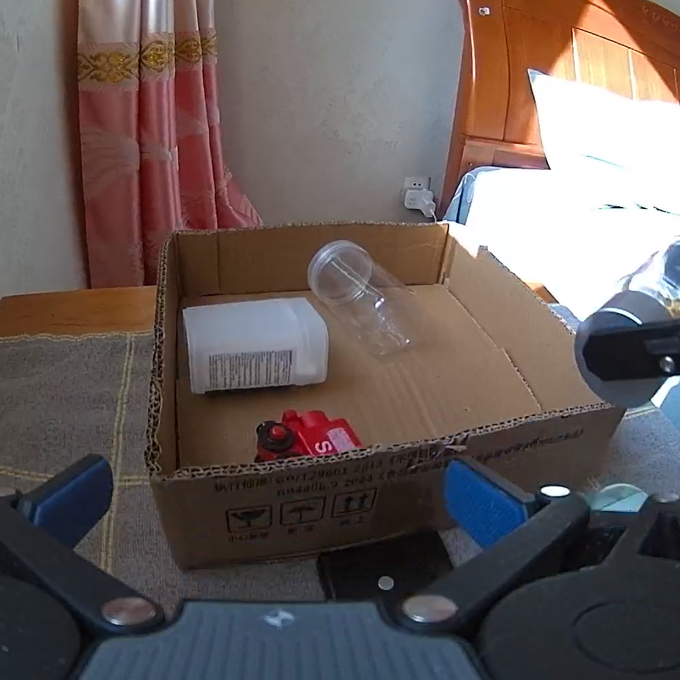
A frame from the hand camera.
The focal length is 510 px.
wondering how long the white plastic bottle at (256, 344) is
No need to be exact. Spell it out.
eighty-three millimetres
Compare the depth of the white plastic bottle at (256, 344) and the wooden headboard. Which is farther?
the wooden headboard
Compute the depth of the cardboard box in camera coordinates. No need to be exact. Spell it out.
three hundred thirty-six millimetres
